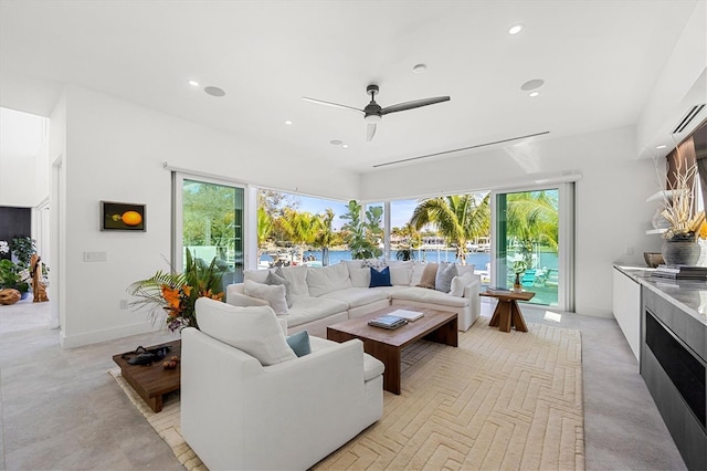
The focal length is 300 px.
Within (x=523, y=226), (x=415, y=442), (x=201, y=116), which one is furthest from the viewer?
(x=523, y=226)

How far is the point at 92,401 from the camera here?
235 cm

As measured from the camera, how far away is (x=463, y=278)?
4.46 metres

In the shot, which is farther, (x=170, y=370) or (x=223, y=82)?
(x=223, y=82)

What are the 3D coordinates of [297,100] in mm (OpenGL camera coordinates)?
(-712, 1726, -3826)

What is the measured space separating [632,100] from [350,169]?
5.13 metres

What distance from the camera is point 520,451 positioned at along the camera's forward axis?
1.80 meters

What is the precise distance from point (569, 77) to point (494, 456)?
12.1 feet

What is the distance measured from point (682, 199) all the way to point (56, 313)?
7.60 m

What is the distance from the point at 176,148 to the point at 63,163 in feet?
4.12

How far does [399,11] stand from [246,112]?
265 cm

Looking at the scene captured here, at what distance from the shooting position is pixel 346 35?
259cm

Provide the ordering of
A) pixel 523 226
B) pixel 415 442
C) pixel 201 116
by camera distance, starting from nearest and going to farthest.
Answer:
pixel 415 442, pixel 201 116, pixel 523 226

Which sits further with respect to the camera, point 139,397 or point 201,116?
point 201,116

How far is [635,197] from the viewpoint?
4645 mm

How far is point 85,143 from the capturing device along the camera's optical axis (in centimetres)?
363

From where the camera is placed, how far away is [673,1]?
2.21m

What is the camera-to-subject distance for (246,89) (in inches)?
140

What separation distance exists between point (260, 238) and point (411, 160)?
3.68 meters

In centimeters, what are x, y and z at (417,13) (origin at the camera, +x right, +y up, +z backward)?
(49, 172, -233)

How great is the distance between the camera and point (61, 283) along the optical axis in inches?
139

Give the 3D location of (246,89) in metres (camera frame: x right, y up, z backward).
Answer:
(-1.27, 1.74, -3.56)
